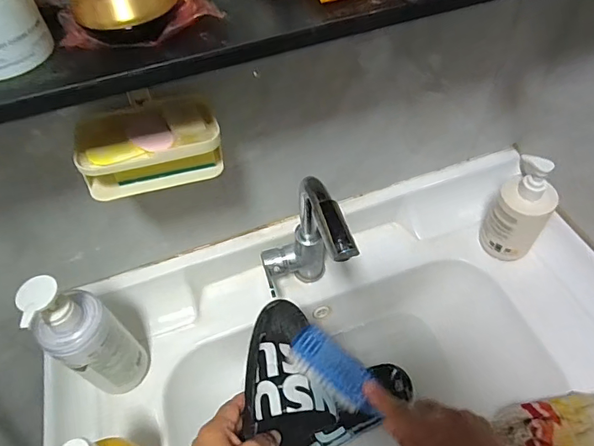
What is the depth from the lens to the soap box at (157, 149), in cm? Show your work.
Opposite edges: (73, 163), (220, 131)
True size across the view ≈ 15.3 cm
Size in the image = √((220 − 73)² + (163 − 131)²) = 150 px
Focal length ≈ 430 px
Depth = focal length × true size ÷ size in the image = 430 × 15.3 ÷ 150 = 43.9 cm
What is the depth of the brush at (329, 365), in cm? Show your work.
Opposite edges: (294, 338), (381, 415)
True size across the view ≈ 12.0 cm
Size in the image = √((381 − 294)² + (415 − 338)²) = 116 px
Depth = focal length × true size ÷ size in the image = 430 × 12.0 ÷ 116 = 44.5 cm
